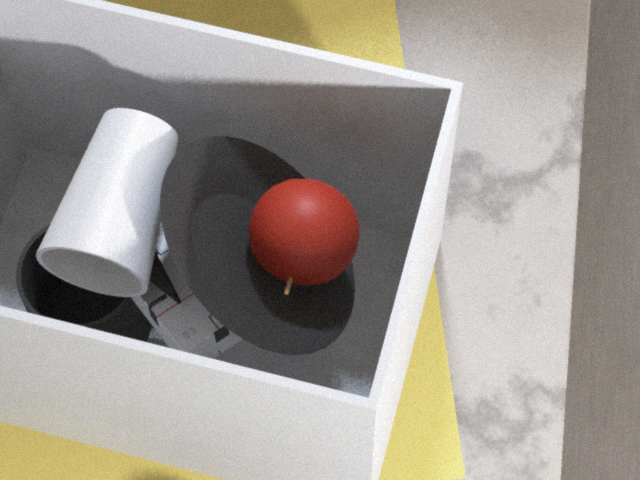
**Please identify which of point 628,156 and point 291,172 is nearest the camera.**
point 291,172

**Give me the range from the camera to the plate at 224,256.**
about 0.976 m

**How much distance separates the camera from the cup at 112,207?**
about 0.950 m

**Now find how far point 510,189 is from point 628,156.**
about 1.089 m

